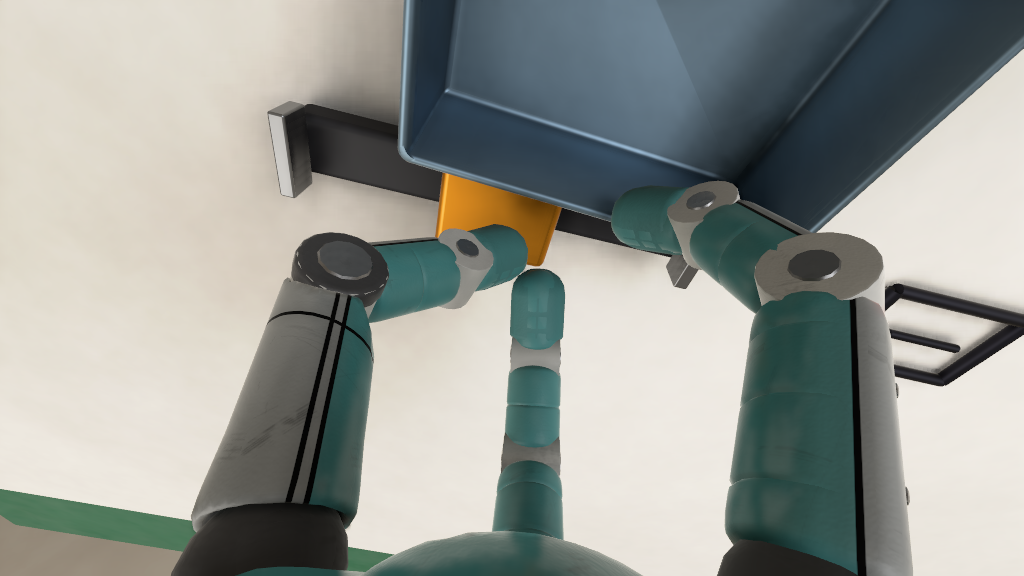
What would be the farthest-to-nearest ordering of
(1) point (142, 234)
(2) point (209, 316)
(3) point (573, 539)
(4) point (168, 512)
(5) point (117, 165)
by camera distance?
(4) point (168, 512)
(3) point (573, 539)
(2) point (209, 316)
(1) point (142, 234)
(5) point (117, 165)

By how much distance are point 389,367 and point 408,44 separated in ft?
0.680

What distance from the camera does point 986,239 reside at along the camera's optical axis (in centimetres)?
17.2

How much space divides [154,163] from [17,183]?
0.080 metres

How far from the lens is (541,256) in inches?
5.99

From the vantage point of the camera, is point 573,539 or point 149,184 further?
point 573,539

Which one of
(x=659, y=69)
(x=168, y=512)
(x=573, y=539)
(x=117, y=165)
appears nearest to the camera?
(x=659, y=69)

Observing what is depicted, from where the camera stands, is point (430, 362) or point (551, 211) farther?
point (430, 362)

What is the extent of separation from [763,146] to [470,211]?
0.374ft

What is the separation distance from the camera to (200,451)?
14.08 inches

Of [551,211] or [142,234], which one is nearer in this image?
[551,211]

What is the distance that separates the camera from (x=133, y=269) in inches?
8.79

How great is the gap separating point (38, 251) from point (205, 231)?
0.359 feet

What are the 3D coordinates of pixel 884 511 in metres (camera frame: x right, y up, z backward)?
(0.041, -0.025, -0.043)

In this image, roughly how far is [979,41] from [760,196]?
63 mm

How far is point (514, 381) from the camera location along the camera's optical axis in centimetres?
12.8

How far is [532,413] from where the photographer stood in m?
0.122

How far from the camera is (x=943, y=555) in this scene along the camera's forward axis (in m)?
0.372

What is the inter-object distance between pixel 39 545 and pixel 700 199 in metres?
1.959

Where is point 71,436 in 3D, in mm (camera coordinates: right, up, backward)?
(-403, -136, -359)

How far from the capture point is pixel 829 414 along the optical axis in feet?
0.166

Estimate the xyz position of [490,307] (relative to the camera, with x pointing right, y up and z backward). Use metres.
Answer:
(-0.012, -0.011, -0.220)

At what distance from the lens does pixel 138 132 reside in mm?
172
